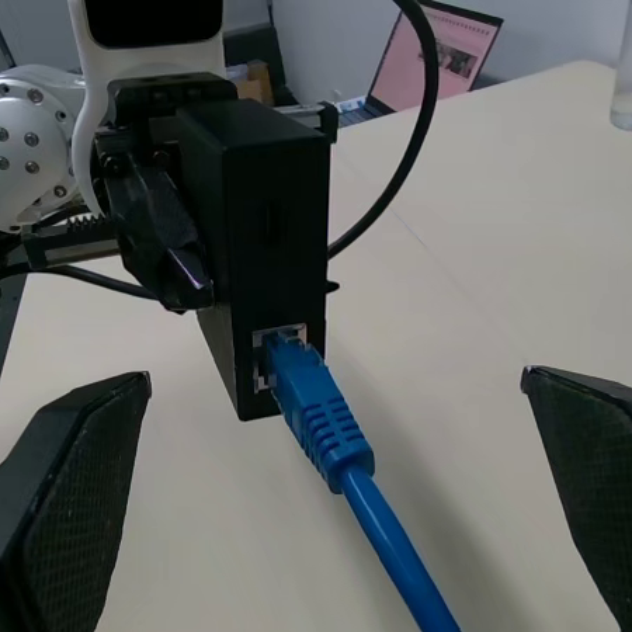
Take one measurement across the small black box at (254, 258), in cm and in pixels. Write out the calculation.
True size ≈ 2.7 cm
Edges: (208, 263), (326, 251)
Size in pixels = √((326 - 208)² + (263 - 251)²) = 119 px
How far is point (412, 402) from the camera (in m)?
0.351
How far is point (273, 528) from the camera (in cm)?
30.1
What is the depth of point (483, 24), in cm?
81.3
